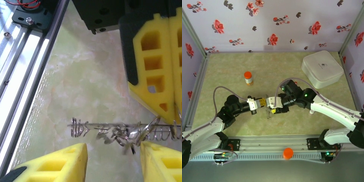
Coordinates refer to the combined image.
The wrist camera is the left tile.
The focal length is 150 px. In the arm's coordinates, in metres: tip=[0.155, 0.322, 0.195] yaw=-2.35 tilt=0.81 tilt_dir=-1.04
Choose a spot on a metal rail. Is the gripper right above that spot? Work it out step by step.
Metal rail: at (22, 41)
Where the gripper would land: (87, 146)
Offset right in the picture ~ -0.133 m
Offset up in the picture ~ 0.195 m
Picture right, in the arm's axes = (cos(yaw), sin(yaw)) = (cos(-2.35), sin(-2.35)) = (-0.703, -0.711)
Picture up, in the arm's axes = (-sin(yaw), cos(yaw)) = (0.711, -0.703)
Move = offset right * picture right + offset up * picture up = -0.133 * (-0.703, -0.711) + 0.195 * (0.711, -0.703) = (0.232, -0.043) m
Target = tip + move = (0.155, 0.322) + (0.232, -0.043) = (0.387, 0.279) m
Length of the move = sqrt(0.232**2 + (-0.043)**2) = 0.236 m
Lined up (within 0.02 m)? 0.236 >= 0.02, so no
